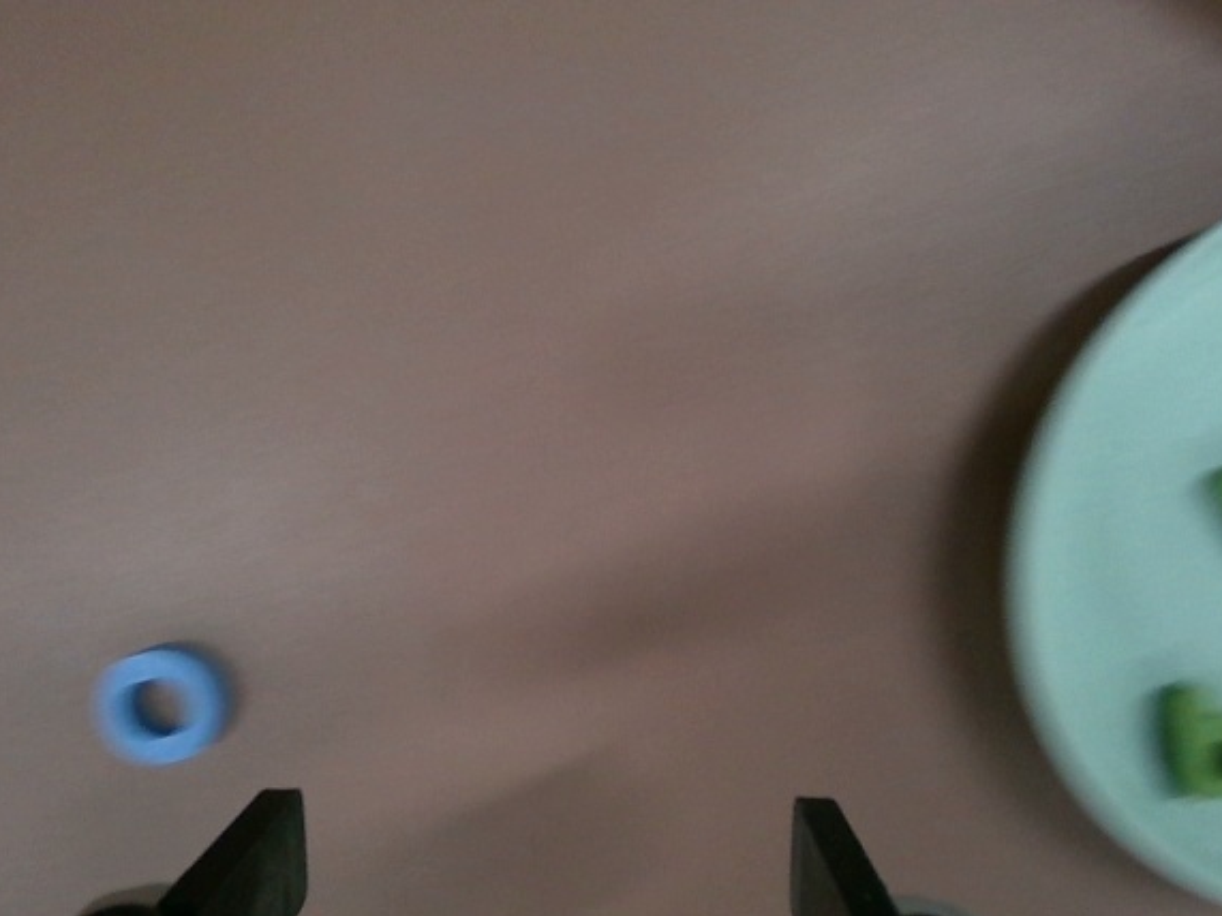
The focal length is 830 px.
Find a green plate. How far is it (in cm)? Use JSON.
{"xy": [1139, 589], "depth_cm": 23.1}
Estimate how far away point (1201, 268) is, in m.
0.211
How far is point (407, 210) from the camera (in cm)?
22.3
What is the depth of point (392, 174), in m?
0.222
